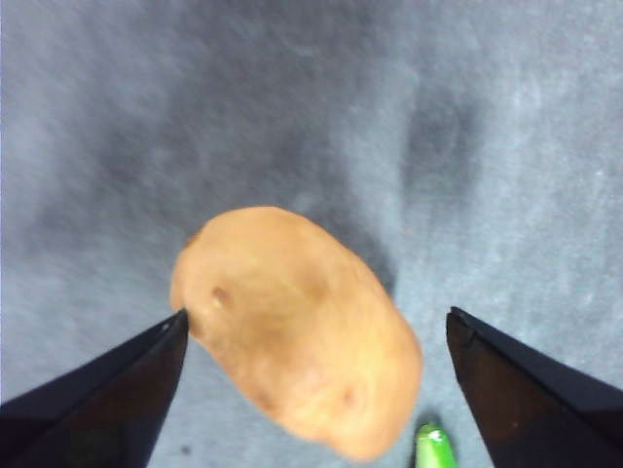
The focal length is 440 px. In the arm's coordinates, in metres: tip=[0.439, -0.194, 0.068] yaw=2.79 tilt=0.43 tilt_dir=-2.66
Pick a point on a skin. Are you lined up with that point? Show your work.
Skin: pixel (297, 331)
Where the gripper would land: (318, 324)
Offset right in the picture ≈ -0.009 m
Offset up in the picture ≈ 0.000 m
Picture right, in the arm's axes = (cos(yaw), sin(yaw)) = (cos(2.79), sin(2.79)) = (-0.939, 0.344)
Picture up, in the arm's axes = (-sin(yaw), cos(yaw)) = (-0.344, -0.939)
Move = offset right × picture right + offset up × picture up = -0.009 × (-0.939, 0.344) + 0.000 × (-0.344, -0.939) = (0.008, -0.003) m
New position = tip + move = (0.439, -0.194) + (0.008, -0.003) = (0.447, -0.197) m
Length of the move = √(0.008² + (-0.003)²) = 0.009 m
Lined up (within 0.02 m)? 0.009 < 0.02, so yes
